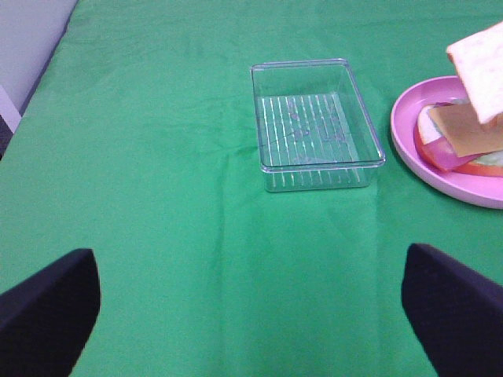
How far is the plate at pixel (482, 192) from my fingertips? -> About 40.9cm.
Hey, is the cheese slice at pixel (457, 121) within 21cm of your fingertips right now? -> No
